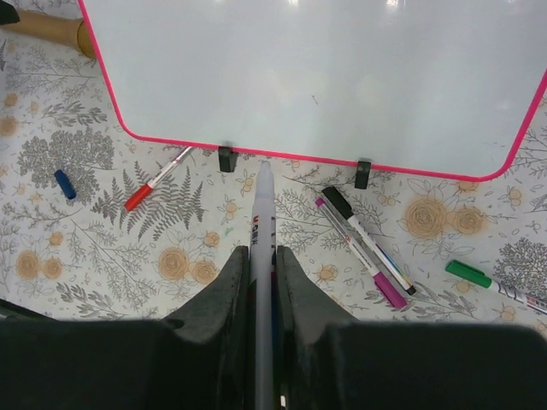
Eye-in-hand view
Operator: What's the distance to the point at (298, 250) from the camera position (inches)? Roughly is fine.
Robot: approx. 16in
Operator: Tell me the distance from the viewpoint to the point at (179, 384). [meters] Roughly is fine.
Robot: approx. 0.03m
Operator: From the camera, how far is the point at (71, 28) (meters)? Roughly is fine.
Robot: approx. 0.46m
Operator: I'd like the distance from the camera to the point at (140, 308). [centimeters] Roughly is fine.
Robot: approx. 44cm
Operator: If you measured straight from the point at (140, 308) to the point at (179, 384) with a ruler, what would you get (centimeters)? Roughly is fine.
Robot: approx. 45cm
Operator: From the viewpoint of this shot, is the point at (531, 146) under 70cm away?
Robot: yep
